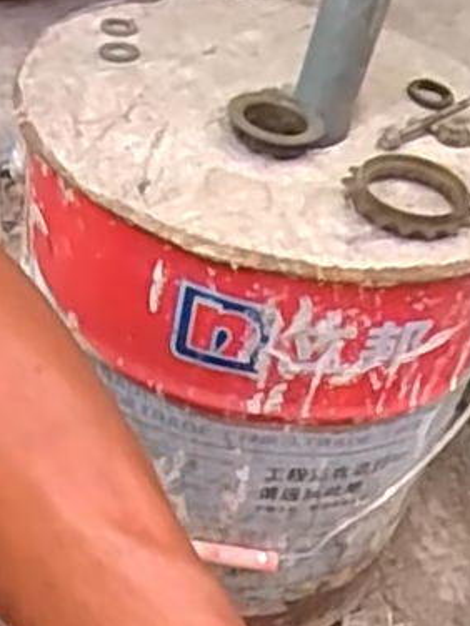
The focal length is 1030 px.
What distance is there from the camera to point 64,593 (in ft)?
0.947

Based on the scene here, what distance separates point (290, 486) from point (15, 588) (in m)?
0.273

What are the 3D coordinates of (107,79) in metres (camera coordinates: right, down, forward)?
(-0.066, -0.120, 0.542)

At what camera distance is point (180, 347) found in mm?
495

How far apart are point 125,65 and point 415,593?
41.9cm

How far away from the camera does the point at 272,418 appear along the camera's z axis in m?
0.514

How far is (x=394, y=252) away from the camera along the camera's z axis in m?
0.468

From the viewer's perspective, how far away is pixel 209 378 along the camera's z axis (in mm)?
503

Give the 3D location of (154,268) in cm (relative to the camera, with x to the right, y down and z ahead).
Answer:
(-3.7, -2.0, 47.5)

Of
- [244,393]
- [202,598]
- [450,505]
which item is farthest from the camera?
[450,505]

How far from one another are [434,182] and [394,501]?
209 mm

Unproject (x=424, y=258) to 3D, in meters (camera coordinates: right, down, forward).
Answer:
(0.085, -0.024, 0.467)

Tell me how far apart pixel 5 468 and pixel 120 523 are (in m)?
0.037

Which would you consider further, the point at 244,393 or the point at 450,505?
the point at 450,505

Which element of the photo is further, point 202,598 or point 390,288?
point 390,288

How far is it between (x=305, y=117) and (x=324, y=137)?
0.014 meters

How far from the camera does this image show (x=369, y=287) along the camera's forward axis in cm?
45.9

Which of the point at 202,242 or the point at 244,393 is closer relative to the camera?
the point at 202,242

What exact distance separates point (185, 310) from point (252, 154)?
0.287 feet

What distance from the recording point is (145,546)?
0.292m

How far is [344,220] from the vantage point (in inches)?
19.01

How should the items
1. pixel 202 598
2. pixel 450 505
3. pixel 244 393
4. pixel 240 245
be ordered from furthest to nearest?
1. pixel 450 505
2. pixel 244 393
3. pixel 240 245
4. pixel 202 598

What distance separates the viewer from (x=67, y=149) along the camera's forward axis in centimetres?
48.6
